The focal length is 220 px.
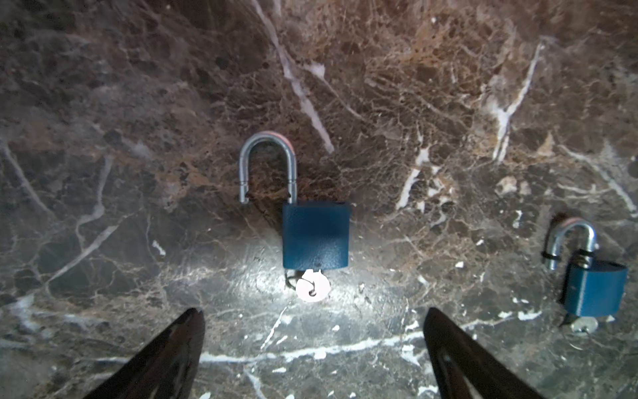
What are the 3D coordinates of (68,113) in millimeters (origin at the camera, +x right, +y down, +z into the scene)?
(-117, -35, 107)

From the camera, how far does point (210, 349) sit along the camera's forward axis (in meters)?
0.137

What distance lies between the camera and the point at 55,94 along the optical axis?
105 millimetres

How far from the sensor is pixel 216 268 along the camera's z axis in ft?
0.427

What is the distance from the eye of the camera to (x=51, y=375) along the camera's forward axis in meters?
0.125

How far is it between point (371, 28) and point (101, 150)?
0.497 ft

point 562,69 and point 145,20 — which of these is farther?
point 562,69

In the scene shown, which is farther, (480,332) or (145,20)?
(480,332)

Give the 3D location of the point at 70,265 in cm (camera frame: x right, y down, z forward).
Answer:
(-12.7, 3.6, 11.8)

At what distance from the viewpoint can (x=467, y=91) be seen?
13.6 cm

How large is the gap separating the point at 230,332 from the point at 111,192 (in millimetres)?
99

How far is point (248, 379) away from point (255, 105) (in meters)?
0.158

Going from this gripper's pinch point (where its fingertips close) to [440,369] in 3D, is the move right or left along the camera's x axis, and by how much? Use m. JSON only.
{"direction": "right", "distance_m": 0.050}

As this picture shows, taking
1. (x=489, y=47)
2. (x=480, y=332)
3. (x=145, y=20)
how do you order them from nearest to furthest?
(x=145, y=20)
(x=489, y=47)
(x=480, y=332)

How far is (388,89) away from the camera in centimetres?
12.9

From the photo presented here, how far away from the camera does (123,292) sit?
124 mm

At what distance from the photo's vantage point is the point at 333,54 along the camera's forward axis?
0.397ft

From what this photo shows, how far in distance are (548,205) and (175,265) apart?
25.0 cm

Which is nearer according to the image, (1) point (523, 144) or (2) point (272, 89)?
(2) point (272, 89)

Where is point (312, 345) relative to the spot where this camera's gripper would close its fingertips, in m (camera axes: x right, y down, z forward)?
(0.001, 0.044, 0.054)

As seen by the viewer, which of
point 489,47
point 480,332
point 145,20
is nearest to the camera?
point 145,20

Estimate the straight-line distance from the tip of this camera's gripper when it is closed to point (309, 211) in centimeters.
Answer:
4.9

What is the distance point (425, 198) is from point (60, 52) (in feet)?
0.666

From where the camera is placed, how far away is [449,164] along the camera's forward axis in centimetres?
14.2

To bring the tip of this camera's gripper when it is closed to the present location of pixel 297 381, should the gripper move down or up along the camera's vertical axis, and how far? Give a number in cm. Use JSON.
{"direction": "down", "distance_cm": 6.8}

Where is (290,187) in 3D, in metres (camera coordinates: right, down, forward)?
(-0.012, -0.003, 0.127)

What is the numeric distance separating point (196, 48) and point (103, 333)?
0.505 feet
